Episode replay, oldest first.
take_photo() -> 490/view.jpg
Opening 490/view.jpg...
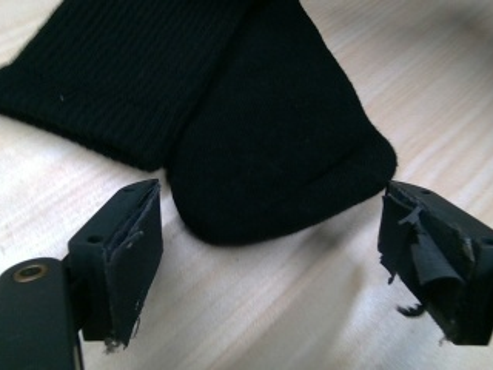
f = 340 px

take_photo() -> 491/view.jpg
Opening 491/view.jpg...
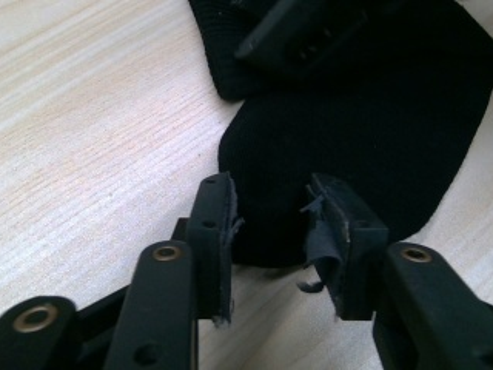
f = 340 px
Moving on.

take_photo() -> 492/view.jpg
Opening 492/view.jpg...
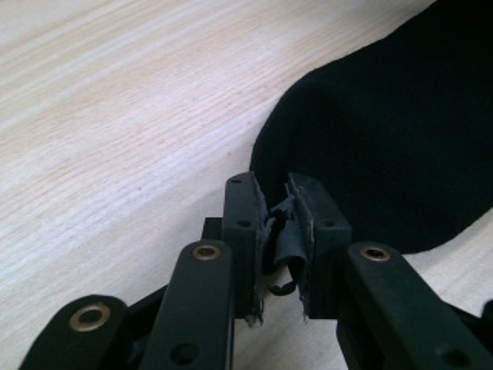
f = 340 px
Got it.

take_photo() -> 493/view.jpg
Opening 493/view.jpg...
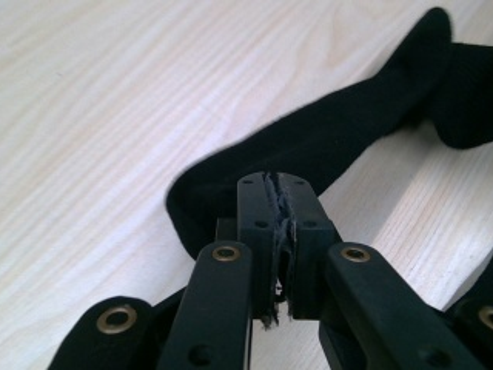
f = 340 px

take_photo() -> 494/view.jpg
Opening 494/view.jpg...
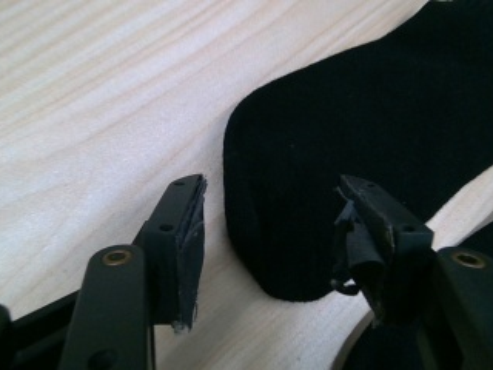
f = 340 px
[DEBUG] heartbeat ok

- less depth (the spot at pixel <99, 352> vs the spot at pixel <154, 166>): The spot at pixel <99, 352>
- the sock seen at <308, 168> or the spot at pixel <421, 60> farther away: The spot at pixel <421, 60>
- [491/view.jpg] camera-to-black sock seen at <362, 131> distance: 11.7 cm
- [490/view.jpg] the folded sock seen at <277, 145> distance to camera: 12.3 cm
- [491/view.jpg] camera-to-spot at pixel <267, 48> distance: 11.3 cm
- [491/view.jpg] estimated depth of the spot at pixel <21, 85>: 13.3 cm
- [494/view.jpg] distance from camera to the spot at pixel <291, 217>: 11.5 cm
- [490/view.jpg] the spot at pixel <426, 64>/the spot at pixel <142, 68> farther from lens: The spot at pixel <426, 64>
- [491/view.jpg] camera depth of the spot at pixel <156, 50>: 14.4 cm
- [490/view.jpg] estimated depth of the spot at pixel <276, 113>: 12.9 cm
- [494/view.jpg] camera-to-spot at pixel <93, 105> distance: 13.1 cm
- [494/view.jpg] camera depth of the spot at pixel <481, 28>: 16.7 cm
